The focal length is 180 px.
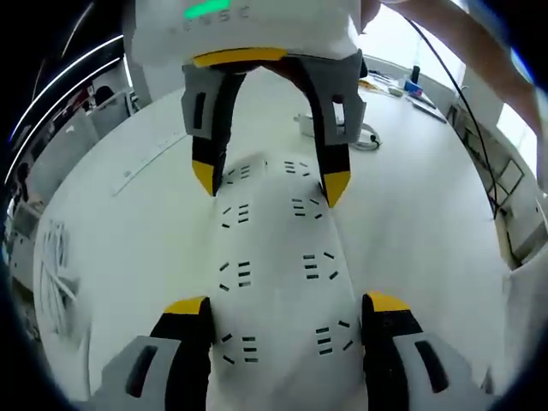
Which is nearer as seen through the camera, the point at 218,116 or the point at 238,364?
the point at 238,364

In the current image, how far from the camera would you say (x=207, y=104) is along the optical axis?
0.304 ft

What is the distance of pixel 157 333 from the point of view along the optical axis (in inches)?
2.22

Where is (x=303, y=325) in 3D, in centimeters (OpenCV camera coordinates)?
(1.2, 5.9, 8.3)

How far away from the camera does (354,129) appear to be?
9.9cm

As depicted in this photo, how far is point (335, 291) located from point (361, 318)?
2.7cm

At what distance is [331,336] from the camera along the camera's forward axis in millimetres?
79

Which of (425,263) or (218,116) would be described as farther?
(425,263)

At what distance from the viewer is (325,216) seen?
0.437 ft

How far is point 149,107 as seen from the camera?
51.0 cm

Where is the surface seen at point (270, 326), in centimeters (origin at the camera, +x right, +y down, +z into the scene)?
(-0.6, 5.9, 8.2)

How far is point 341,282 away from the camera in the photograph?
0.102m

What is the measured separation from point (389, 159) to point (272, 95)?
1.083ft

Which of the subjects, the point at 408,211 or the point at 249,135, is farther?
the point at 249,135

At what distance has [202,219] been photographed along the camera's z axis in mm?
164

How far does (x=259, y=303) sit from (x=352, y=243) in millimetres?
94

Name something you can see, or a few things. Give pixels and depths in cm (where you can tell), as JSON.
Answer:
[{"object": "coiled cable", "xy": [367, 146]}, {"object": "white desk", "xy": [128, 248], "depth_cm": 14.3}]

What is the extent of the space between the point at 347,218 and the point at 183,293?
15.8 cm
